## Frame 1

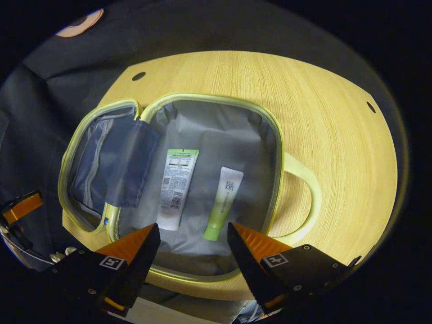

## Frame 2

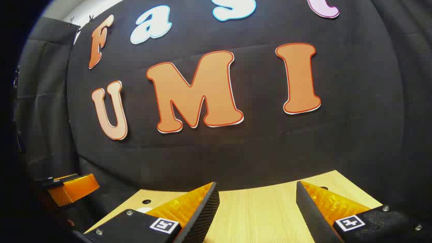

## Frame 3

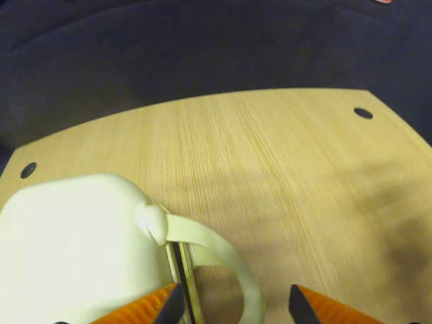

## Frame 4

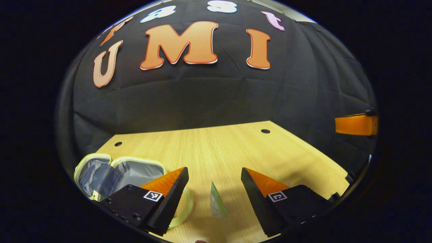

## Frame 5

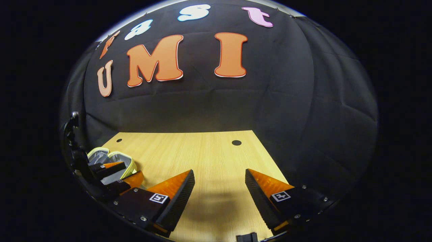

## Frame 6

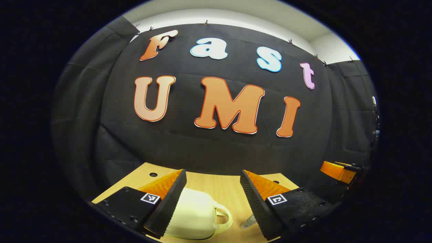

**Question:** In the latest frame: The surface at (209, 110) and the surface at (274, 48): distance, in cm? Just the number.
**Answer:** 65.4

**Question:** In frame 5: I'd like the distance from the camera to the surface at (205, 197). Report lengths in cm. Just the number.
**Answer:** 27.1

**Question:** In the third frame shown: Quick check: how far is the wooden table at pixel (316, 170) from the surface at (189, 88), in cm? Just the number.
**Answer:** 32.6

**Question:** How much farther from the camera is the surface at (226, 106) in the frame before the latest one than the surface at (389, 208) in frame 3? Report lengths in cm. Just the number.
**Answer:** 28.0

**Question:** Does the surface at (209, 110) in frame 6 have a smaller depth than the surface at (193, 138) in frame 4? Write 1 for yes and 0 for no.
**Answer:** 0

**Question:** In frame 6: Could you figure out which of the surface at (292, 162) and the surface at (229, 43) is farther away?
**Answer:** surface at (292, 162)

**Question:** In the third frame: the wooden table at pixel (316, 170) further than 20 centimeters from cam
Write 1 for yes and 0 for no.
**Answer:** 1

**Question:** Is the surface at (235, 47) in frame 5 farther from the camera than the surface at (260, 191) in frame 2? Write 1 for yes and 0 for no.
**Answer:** 0

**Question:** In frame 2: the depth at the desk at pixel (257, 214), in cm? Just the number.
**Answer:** 50.5

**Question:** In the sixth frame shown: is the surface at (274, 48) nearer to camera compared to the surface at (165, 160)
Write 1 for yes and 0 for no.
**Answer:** 1

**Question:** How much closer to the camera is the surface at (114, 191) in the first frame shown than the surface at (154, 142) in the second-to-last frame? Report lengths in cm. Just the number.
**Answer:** 41.4

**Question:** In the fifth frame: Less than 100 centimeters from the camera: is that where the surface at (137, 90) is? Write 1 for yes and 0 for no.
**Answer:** 1

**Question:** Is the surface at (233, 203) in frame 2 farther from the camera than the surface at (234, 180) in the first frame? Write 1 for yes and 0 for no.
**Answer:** 1

